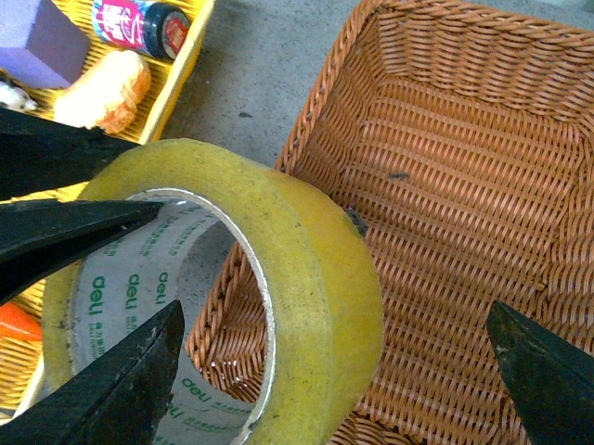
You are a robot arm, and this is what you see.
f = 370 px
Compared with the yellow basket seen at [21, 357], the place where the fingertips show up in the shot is higher.
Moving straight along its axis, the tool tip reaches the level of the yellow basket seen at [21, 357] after 13.5 centimetres.
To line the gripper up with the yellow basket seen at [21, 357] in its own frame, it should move 24.1 centimetres to the left and 18.0 centimetres down.
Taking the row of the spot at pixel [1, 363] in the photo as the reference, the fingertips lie above it.
